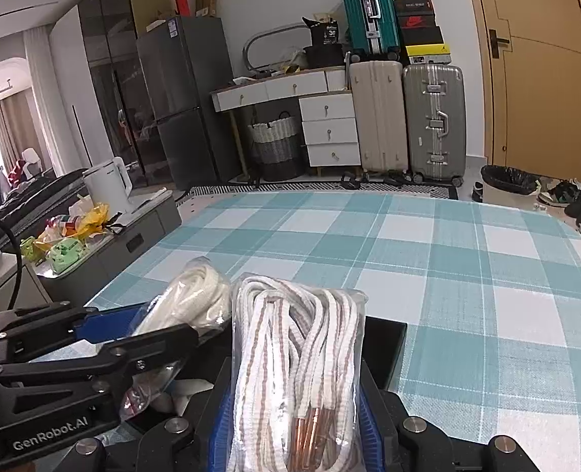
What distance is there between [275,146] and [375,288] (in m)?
1.866

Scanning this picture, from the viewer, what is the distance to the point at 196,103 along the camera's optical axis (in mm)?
2069

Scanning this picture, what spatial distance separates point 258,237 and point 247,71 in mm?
2266

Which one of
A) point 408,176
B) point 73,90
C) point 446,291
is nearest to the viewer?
point 446,291

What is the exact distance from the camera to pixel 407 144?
1722 millimetres

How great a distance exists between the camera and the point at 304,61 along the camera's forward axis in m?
1.754

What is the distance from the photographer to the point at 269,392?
92mm

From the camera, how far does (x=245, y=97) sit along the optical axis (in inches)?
76.85

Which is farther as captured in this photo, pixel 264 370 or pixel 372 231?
pixel 372 231

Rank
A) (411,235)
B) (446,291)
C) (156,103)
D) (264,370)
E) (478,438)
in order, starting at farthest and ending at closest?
(156,103)
(411,235)
(446,291)
(478,438)
(264,370)

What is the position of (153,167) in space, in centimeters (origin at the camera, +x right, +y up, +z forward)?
(-128.6, 68.7, 271.5)

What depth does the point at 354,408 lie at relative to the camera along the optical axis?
0.086 m

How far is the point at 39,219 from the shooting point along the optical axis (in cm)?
135.6

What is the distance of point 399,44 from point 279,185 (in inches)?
47.94

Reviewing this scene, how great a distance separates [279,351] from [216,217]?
487 mm

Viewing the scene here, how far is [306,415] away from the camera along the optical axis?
0.086 metres

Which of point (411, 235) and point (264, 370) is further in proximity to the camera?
point (411, 235)

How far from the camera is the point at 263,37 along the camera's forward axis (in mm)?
2010

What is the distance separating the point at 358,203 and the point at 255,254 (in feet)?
0.659

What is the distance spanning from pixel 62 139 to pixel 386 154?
10.825 ft

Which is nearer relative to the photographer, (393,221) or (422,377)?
(422,377)

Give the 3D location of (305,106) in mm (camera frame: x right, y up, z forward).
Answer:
(88, 826, 1847)

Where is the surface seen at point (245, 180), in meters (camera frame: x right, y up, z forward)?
(-0.337, 0.425, 2.322)
